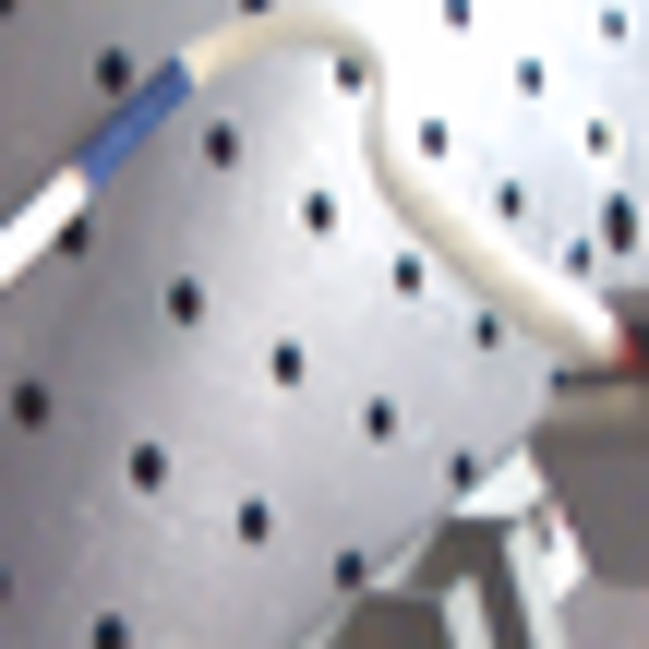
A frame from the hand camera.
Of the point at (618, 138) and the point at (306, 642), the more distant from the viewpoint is the point at (618, 138).
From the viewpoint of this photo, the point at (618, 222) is 0.32m away.
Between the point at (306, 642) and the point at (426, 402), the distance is 0.05m.
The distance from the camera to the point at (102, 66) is 0.24m.
